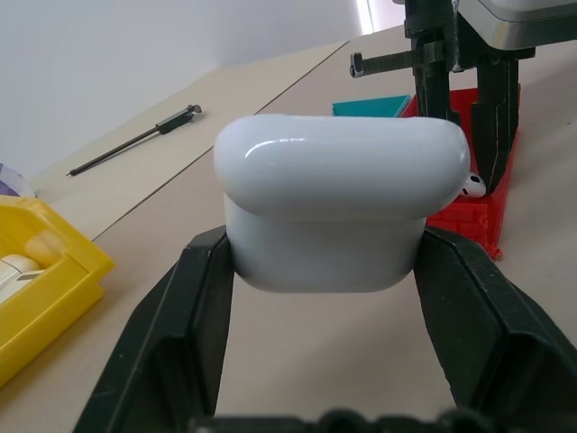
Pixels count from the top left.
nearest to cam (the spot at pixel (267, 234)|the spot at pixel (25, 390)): the spot at pixel (267, 234)
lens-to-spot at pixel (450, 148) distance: 6.9 cm
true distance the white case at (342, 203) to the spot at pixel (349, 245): 1.7 cm
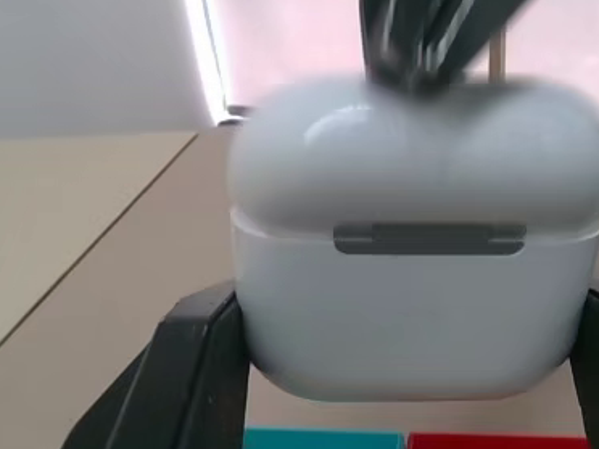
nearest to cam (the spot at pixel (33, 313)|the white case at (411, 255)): the white case at (411, 255)
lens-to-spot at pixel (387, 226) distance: 7.9 cm
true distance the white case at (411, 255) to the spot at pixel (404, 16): 2.9 cm
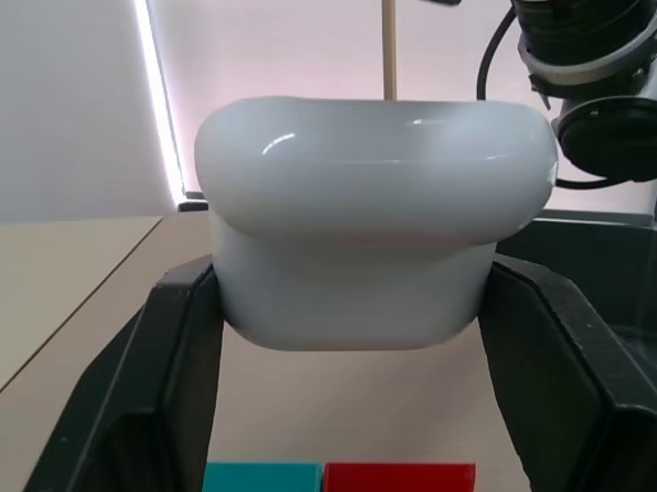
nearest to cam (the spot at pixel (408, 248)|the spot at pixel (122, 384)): the spot at pixel (122, 384)
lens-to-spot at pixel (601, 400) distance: 6.1 cm
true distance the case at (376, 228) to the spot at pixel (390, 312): 2.3 cm
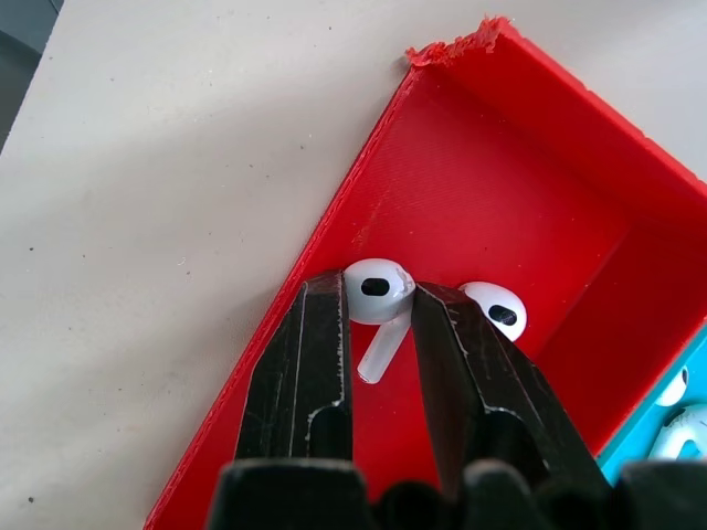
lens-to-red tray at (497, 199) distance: 10.4 cm
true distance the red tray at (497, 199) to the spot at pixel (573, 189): 2.0 cm
